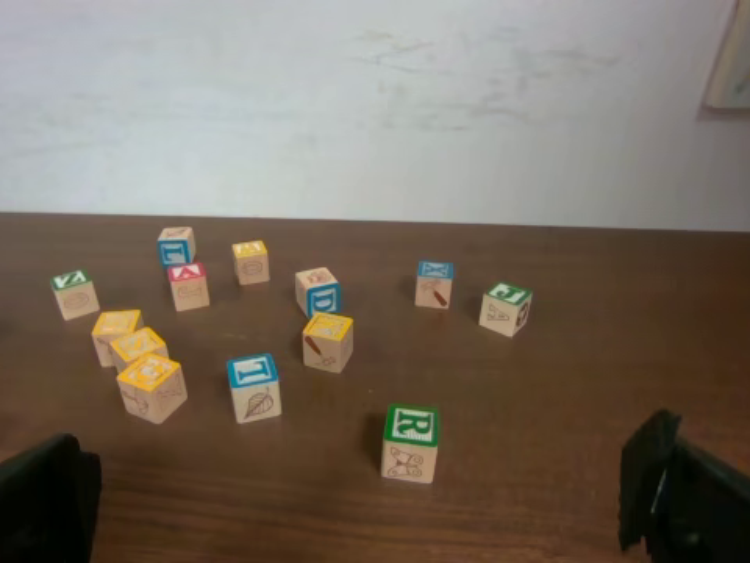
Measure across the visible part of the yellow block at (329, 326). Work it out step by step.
True size ≈ 3.2 cm
Edge pixels: (308, 323), (349, 329)
Size in pixels = √((349 - 308)² + (329 - 323)²) = 41 px
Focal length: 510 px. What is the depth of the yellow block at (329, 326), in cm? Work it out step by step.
Distance from the camera = focal length × true size / size in pixels = 510 × 3.2 / 41 = 39.8 cm
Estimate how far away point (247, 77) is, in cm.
56.9
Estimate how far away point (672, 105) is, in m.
0.567
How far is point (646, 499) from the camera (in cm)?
8.5
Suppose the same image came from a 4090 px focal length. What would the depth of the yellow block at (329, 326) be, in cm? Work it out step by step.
Distance from the camera = focal length × true size / size in pixels = 4090 × 3.2 / 41 = 319.2 cm
